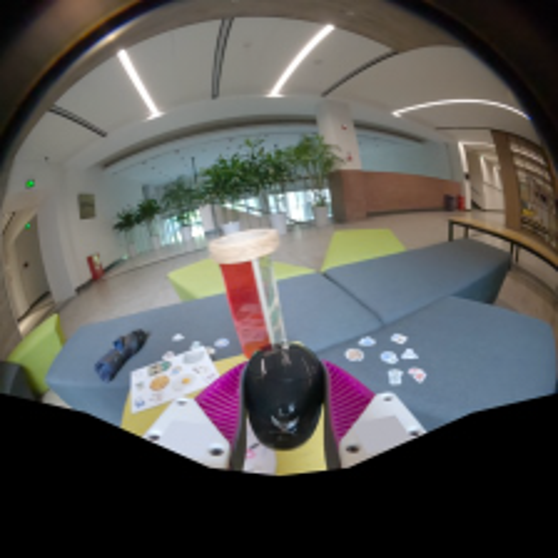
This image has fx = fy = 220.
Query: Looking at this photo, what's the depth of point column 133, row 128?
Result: Approximately 2.87 m.
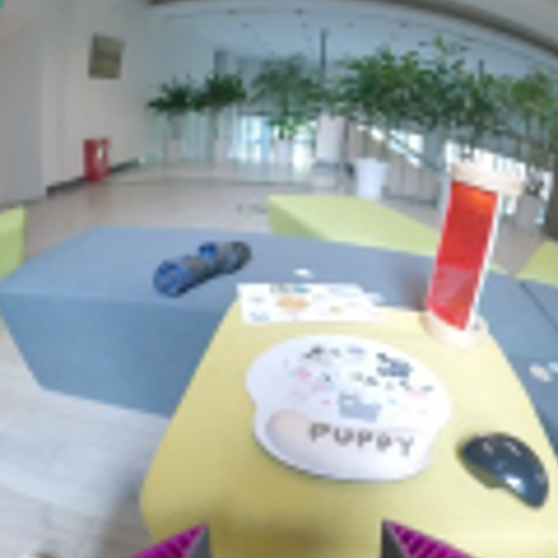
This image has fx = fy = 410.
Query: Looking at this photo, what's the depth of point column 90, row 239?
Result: Approximately 1.11 m.
